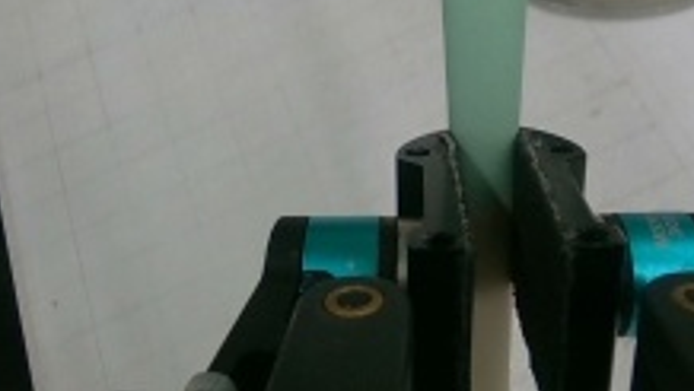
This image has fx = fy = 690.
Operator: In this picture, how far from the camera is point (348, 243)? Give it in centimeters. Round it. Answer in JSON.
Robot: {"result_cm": 8}
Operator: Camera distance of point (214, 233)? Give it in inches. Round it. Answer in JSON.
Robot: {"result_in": 10}
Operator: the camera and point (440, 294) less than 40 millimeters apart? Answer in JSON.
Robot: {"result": false}
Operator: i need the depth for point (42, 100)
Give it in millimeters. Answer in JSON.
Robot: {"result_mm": 305}
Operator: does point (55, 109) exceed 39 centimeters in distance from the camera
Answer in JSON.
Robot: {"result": false}
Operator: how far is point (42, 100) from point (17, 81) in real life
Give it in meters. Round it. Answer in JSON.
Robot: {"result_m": 0.02}
